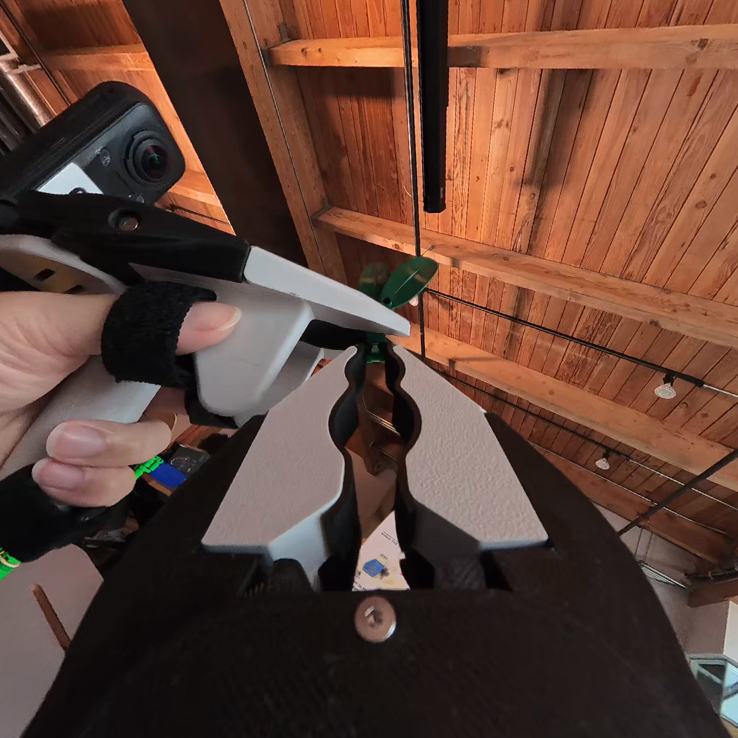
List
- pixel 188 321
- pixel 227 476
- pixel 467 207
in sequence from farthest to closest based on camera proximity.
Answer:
1. pixel 467 207
2. pixel 188 321
3. pixel 227 476

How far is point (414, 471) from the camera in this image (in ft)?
0.254

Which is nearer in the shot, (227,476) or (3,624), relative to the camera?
(227,476)

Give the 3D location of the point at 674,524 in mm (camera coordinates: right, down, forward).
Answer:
(3177, 1620, 3481)

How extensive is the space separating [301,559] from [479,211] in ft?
9.893

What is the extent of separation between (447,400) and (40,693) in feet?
1.886

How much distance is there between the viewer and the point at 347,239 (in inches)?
151.02

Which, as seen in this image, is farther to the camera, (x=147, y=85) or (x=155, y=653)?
(x=147, y=85)

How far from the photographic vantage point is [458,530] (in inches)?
2.55

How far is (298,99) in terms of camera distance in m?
2.948

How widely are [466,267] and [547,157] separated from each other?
0.849m

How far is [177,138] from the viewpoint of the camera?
4.355 metres

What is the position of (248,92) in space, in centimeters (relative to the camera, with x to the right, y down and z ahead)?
(-87.7, -202.1, 264.9)

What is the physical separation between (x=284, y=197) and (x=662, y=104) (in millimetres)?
2685

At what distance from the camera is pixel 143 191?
0.604 ft

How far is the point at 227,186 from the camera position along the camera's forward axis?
9.244ft

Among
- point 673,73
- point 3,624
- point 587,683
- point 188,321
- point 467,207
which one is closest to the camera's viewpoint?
point 587,683

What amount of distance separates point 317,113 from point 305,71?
0.271 m

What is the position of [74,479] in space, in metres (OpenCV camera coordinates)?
(-0.099, 0.038, 0.121)

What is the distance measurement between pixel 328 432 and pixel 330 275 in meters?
4.131

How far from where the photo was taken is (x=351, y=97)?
2705 mm

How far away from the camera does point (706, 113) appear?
162.7cm
